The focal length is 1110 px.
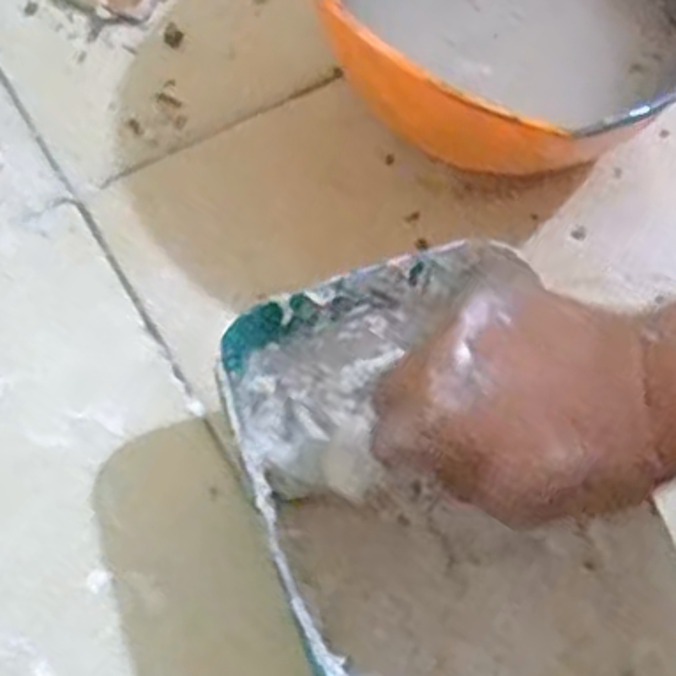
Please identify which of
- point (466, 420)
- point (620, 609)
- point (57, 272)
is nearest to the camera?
point (466, 420)

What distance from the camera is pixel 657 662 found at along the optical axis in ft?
1.397

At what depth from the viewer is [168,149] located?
0.594 metres

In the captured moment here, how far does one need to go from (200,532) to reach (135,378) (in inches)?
3.28

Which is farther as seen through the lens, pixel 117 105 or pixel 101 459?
pixel 117 105

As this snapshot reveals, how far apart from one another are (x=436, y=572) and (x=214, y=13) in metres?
0.346

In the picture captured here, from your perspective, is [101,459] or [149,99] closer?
[101,459]

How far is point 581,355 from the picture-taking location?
1.205 feet

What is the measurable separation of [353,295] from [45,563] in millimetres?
178

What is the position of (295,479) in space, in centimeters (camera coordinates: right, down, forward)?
(-1.8, 6.0, 47.6)

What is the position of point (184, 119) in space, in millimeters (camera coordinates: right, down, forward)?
(-82, -117, 603)

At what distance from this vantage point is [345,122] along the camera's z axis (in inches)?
23.25

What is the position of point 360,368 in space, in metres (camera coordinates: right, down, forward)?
(0.010, 0.013, 0.494)

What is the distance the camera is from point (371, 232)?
57.2 cm

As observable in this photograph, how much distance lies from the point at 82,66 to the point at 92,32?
2.4 cm

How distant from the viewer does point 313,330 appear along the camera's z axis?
0.473 metres

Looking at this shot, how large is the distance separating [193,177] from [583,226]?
20.4 centimetres

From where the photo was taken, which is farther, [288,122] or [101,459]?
[288,122]

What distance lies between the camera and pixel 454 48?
569 mm

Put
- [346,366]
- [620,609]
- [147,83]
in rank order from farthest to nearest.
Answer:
1. [147,83]
2. [346,366]
3. [620,609]

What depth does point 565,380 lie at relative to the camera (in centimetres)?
36.2

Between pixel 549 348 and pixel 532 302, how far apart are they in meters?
0.023

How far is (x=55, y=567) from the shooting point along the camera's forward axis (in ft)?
1.588
